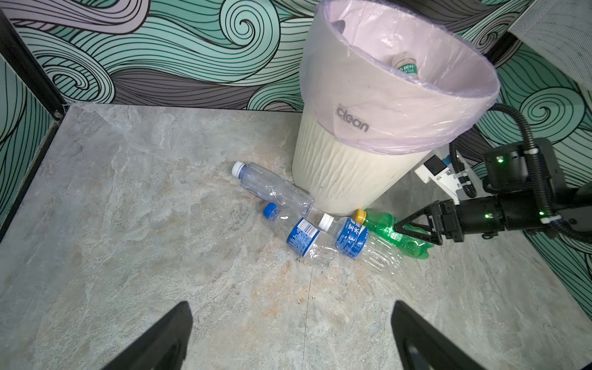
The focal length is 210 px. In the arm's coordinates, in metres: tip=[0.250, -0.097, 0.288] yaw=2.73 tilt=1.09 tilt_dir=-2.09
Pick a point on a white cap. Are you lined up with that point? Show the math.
White cap: at (327, 219)
Where the gripper would land if lowered straight down: (253, 336)
Error right in the image: about 0.125 m
Error up in the image: about 0.178 m
Image right, in the arm's axes = (cos(yaw), sin(yaw)) = (cos(2.73), sin(2.73)) = (-0.916, 0.400)
Image up, in the arm's axes = (-sin(yaw), cos(yaw)) = (-0.400, -0.916)
Move = error right * image right + error up * image up = 0.125 * (-0.916, 0.400) + 0.178 * (-0.400, -0.916) = (-0.186, -0.113) m
Target = tip + move = (0.250, -0.097) + (-0.186, -0.113) = (0.064, -0.210) m
Distance to move = sqrt((-0.186)^2 + (-0.113)^2) = 0.218 m
Lined up (within 0.02 m)? 0.218 >= 0.02, so no
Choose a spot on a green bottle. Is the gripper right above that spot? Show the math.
Green bottle: at (379, 222)
Where the gripper would land if lowered straight down: (253, 336)
Error right in the image: about 0.242 m
Error up in the image: about 0.184 m
Image right, in the arm's axes = (cos(yaw), sin(yaw)) = (cos(2.73), sin(2.73)) = (-0.916, 0.400)
Image up, in the arm's axes = (-sin(yaw), cos(yaw)) = (-0.400, -0.916)
Move = error right * image right + error up * image up = 0.242 * (-0.916, 0.400) + 0.184 * (-0.400, -0.916) = (-0.295, -0.072) m
Target = tip + move = (0.250, -0.097) + (-0.295, -0.072) = (-0.045, -0.169) m
Distance to move = sqrt((-0.295)^2 + (-0.072)^2) = 0.304 m
Lined up (within 0.02 m)? 0.304 >= 0.02, so no
